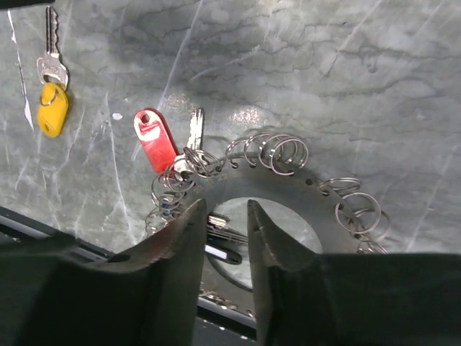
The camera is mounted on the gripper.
Would a rightward sideways sweep of the gripper, in the camera's view, be the direction that could clip the yellow-orange key @ column 53, row 107?
[1] no
[2] yes
1
Taking the gripper as zero, is the yellow-orange key @ column 53, row 107's sideways error toward the camera's left or right?
[1] left
[2] right
1
